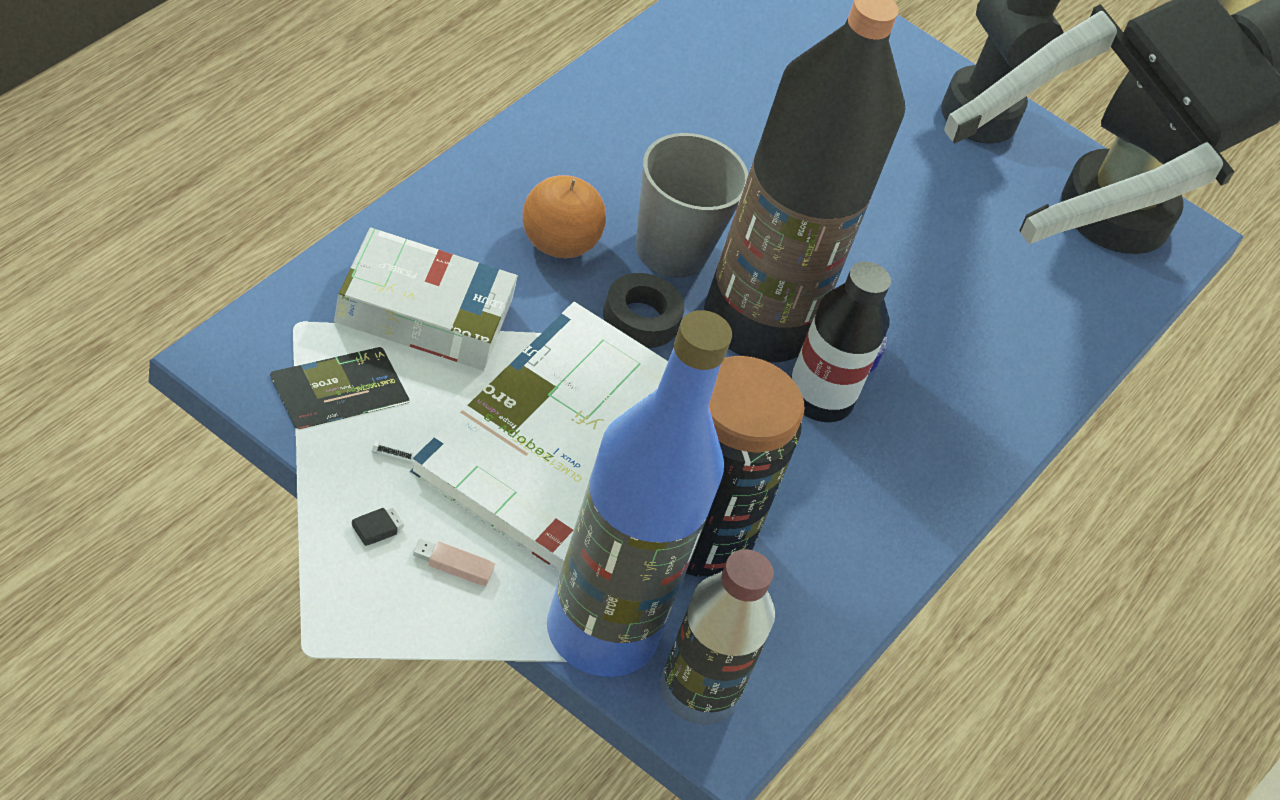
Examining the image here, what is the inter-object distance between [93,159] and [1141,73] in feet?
5.541

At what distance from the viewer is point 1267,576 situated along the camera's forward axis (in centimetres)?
264.4

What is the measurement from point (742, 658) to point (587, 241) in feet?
1.325

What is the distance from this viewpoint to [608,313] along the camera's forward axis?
1.631m

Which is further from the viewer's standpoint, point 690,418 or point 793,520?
point 793,520

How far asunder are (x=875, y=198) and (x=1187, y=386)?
1163 mm

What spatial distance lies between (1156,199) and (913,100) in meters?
0.635

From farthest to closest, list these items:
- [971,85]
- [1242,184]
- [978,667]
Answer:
1. [1242,184]
2. [978,667]
3. [971,85]

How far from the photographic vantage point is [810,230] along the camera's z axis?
5.062ft

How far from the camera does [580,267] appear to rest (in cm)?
167.3

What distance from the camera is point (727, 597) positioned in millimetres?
1350

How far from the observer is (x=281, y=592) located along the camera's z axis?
2336 mm

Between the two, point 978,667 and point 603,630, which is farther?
point 978,667

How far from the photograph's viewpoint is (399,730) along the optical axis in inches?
88.89

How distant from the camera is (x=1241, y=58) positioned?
4.236 ft

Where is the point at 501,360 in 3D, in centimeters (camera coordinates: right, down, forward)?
(-10.1, -2.9, 159.4)

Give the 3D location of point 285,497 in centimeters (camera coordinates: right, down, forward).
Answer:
(-39.0, 10.7, 241.7)
